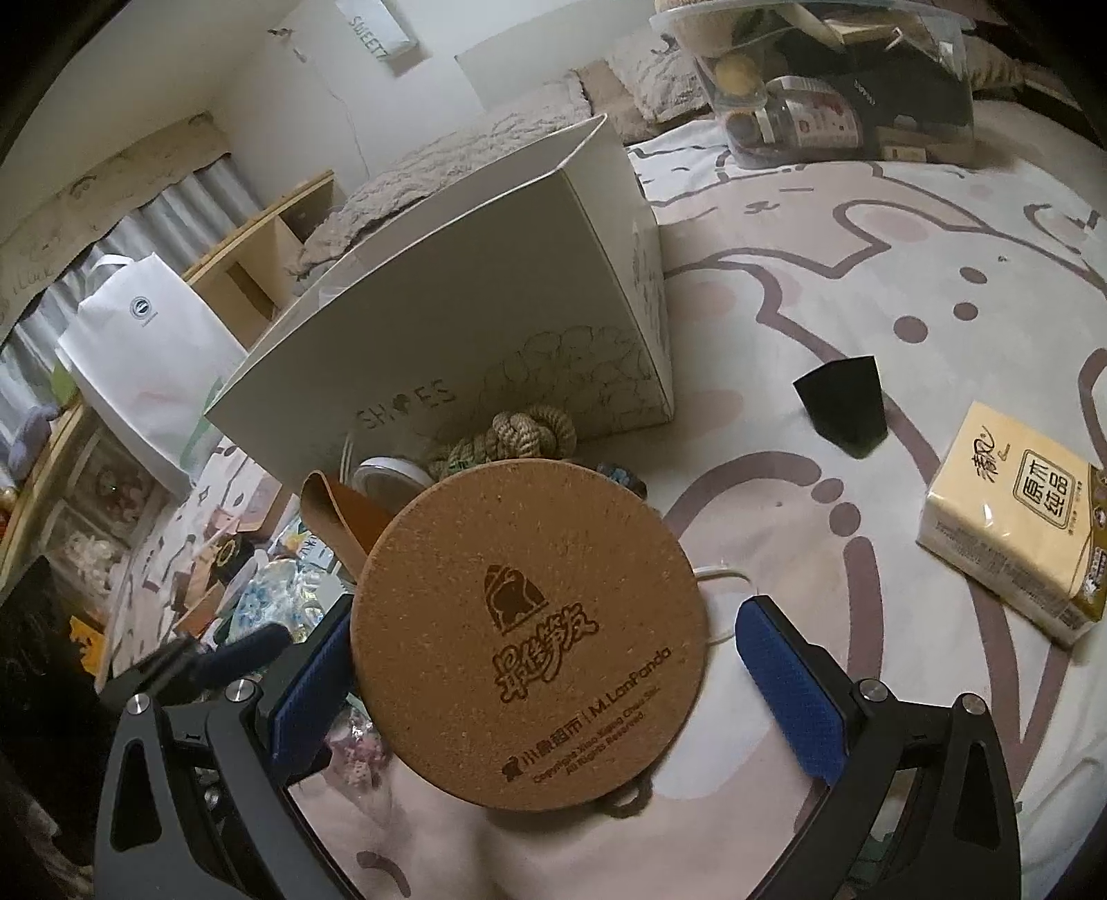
Question: If you need the longer item, which of the round cork coaster at (528, 629) or the printed logo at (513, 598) should you not choose?
Answer: The printed logo

Question: Claim one: the round cork coaster at (528, 629) is longer than the printed logo. Claim two: the round cork coaster at (528, 629) is shorter than the printed logo. Which one can be accepted, claim two or claim one?
Answer: Claim one

